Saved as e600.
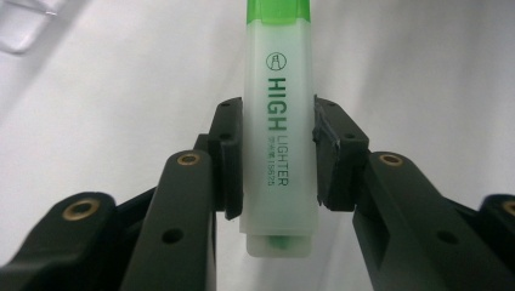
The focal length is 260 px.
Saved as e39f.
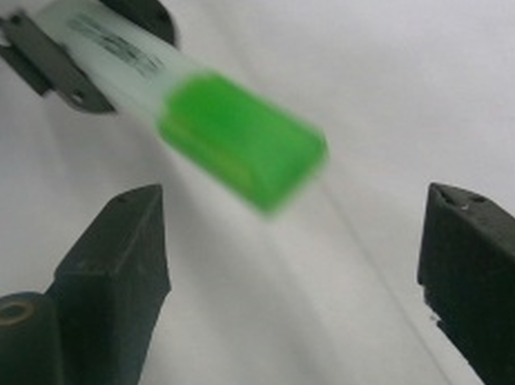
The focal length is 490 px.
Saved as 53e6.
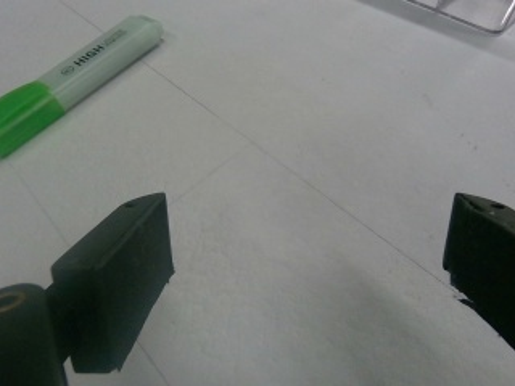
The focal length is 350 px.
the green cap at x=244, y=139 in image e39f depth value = 12.4 cm
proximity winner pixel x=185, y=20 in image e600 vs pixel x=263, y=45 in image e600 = pixel x=263, y=45 in image e600
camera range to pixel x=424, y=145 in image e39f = 20.4 cm
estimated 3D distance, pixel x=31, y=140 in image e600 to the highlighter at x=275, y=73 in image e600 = 18.5 cm
